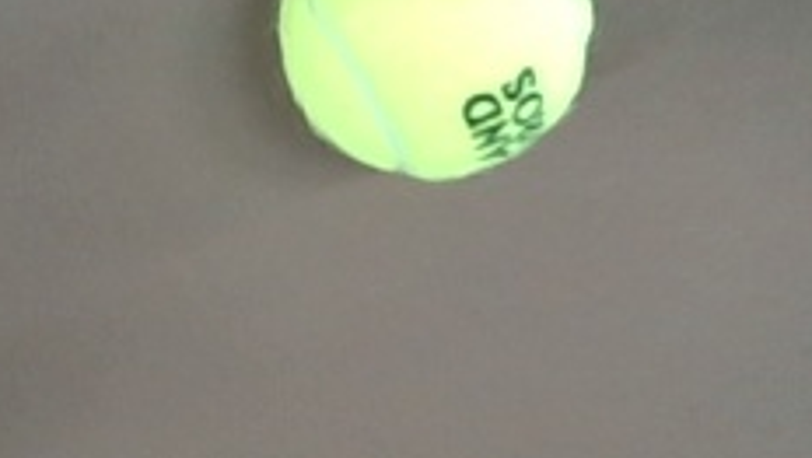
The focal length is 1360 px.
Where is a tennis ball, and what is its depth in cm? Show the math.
Location: (435, 26)
Endpoints: (278, 24), (593, 24)
Size in the image = 593 - 278 = 315 px
Real size ≈ 6.7 cm
Distance from the camera = focal length * real size / size in the image = 1360 * 6.7 / 315 = 28.9 cm
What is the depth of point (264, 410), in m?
0.356
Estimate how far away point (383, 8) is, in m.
0.275
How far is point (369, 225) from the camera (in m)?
0.345
